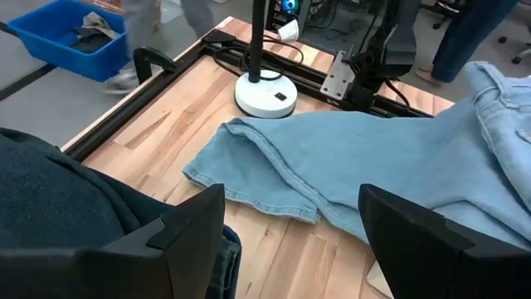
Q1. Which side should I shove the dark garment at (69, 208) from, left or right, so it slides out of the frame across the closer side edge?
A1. right

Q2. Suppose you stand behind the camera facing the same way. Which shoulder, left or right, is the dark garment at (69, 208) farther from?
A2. right

